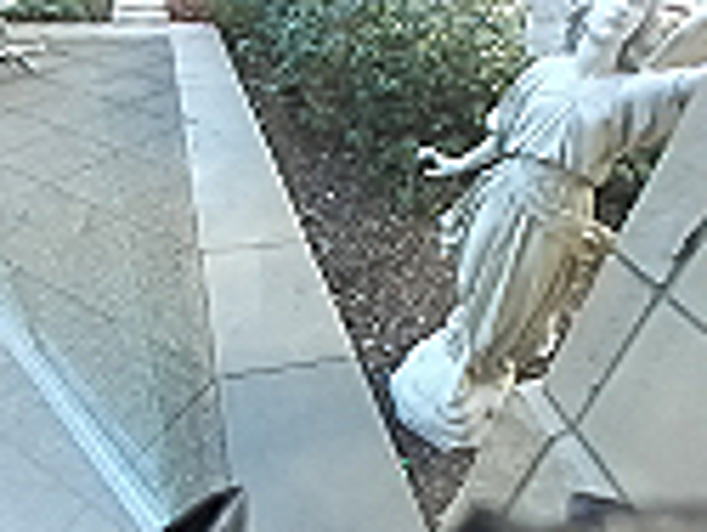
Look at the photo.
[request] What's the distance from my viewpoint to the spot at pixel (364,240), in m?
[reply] 2.08 metres
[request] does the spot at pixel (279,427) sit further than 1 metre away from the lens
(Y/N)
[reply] Y
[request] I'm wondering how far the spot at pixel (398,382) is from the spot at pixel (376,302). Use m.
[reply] 0.39 metres
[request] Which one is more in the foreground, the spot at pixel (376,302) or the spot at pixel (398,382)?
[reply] The spot at pixel (398,382)
